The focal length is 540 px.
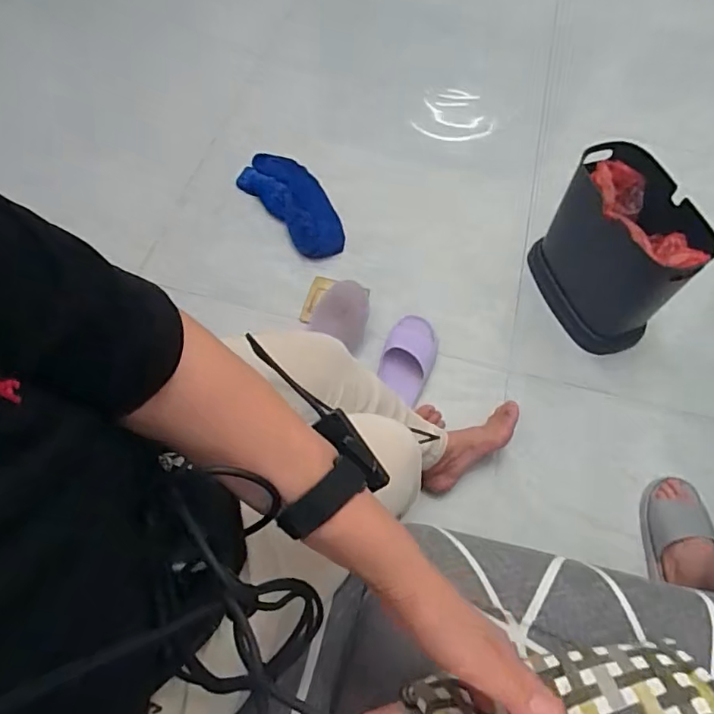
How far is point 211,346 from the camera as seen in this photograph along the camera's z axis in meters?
0.33

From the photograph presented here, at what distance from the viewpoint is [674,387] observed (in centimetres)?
111.5

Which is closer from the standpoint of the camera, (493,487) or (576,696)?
(576,696)

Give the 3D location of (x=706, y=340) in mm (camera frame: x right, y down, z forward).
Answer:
(781, -37, 1182)

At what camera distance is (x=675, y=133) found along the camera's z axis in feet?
4.96

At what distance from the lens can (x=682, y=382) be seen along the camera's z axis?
1.12 m

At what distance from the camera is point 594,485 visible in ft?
3.26

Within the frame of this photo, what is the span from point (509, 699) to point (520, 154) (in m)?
1.75

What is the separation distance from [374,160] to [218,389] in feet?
5.97

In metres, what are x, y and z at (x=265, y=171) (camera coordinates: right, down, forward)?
(-0.214, -0.437, 1.282)

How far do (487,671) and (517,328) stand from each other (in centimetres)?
94.0

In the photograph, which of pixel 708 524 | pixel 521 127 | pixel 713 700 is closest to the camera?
pixel 713 700

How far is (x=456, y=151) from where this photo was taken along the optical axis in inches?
76.10

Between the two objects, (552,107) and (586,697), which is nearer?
(586,697)

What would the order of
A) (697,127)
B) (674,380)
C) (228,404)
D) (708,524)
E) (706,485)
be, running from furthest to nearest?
1. (697,127)
2. (674,380)
3. (706,485)
4. (708,524)
5. (228,404)

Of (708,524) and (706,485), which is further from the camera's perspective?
(706,485)

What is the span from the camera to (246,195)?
1277mm

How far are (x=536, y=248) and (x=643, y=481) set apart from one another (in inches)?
21.31

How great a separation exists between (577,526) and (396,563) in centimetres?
72.2

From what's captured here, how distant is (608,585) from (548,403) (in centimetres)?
62.2

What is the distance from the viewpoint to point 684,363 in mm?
1154

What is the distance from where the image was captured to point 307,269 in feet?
3.92

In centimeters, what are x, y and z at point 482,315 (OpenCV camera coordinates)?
(28.1, -9.4, 120.5)
